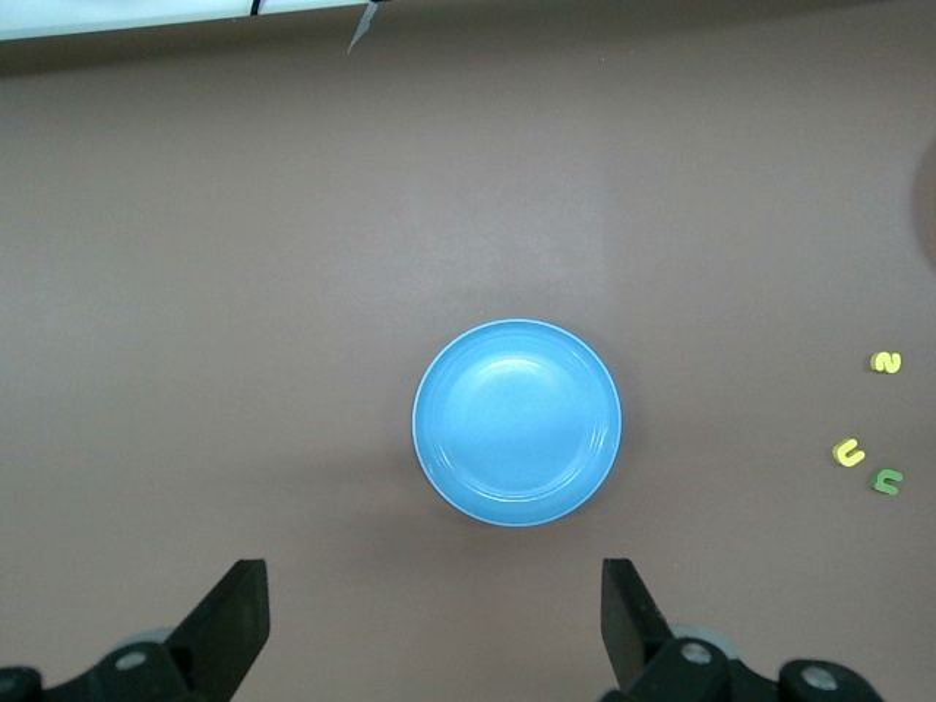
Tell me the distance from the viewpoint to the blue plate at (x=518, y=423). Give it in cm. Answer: Approximately 55 cm
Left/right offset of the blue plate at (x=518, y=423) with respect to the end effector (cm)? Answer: Right: 5 cm
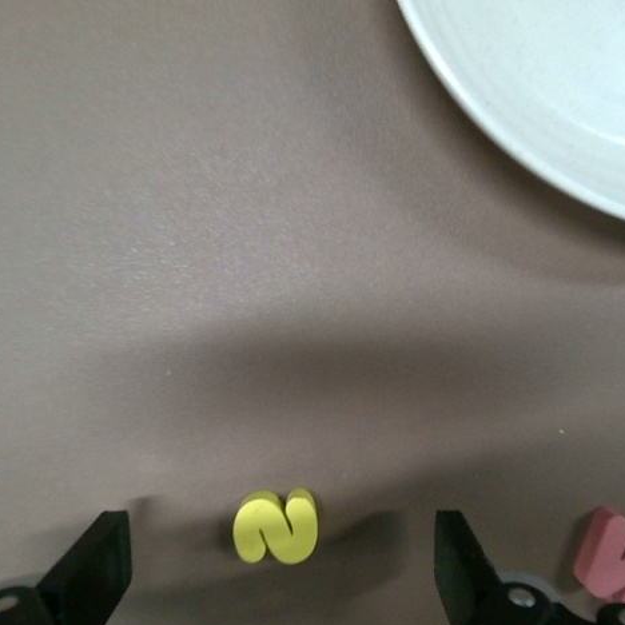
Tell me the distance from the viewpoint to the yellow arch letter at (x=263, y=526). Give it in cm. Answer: Approximately 15 cm
